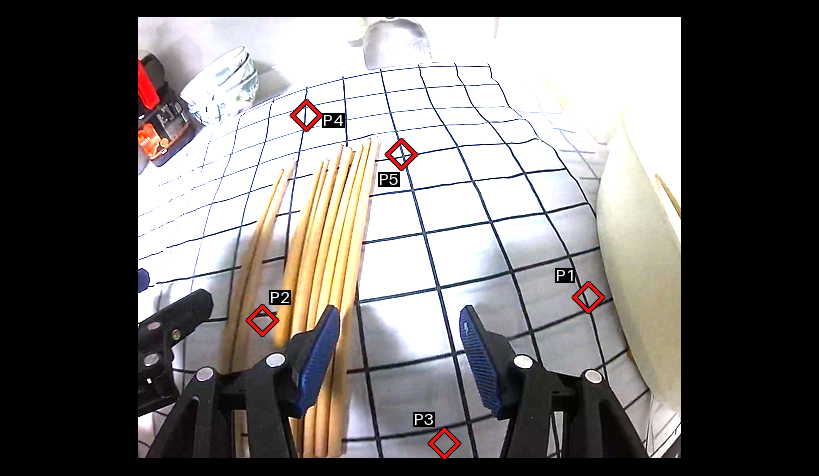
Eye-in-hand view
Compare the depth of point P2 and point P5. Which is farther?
Point P5
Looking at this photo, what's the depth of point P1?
13.3 cm
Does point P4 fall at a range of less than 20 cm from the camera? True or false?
False
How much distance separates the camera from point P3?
9.4 cm
